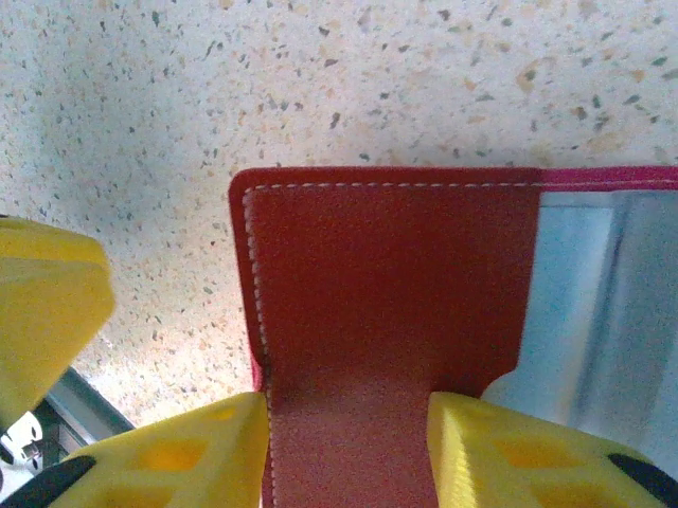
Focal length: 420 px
- I'm trying to tell which is farther from the camera, the spot at pixel (482, 111) or the spot at pixel (190, 218).
- The spot at pixel (190, 218)
- What's the camera's distance to the spot at pixel (259, 189)? A rough figure will do.
- 4 inches
- Give me the depth of the spot at pixel (265, 209). A rough figure will do.
- 4 inches
- At what distance from the camera does the spot at pixel (483, 242) appear? A rough figure will do.
- 3 inches
- The spot at pixel (132, 280) vs the spot at pixel (64, 417): is the first one nearer the camera? Answer yes or no.
- Yes
- What's the 3D distance the spot at pixel (64, 417) to the spot at pixel (483, 242)? A rough figure will do.
- 11 inches
- What is the distance between the spot at pixel (132, 280) and the spot at pixel (190, 218), measured point to point? A rough figure will do.
- 2 inches
